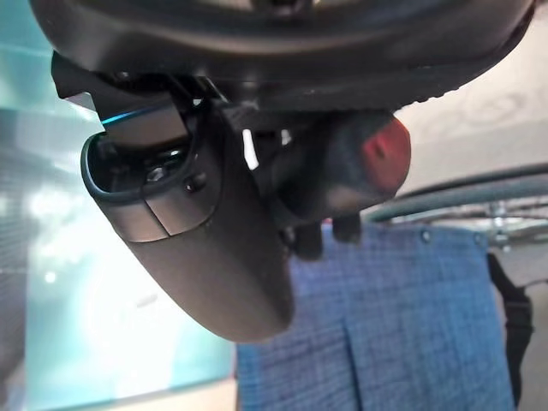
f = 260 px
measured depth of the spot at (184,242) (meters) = 0.06
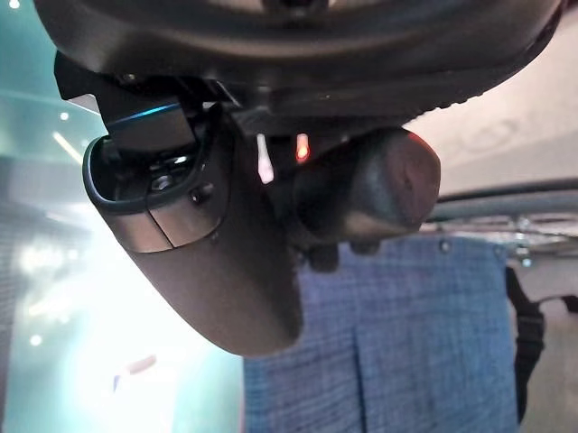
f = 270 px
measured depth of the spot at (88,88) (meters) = 0.06
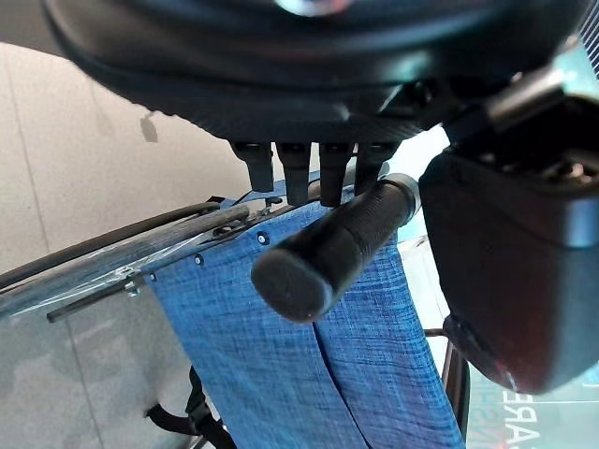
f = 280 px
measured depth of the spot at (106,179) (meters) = 0.61
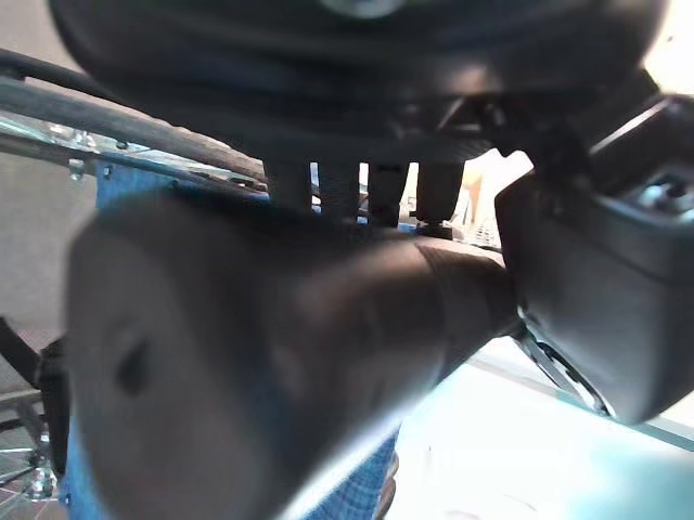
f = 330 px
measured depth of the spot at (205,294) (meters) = 0.06
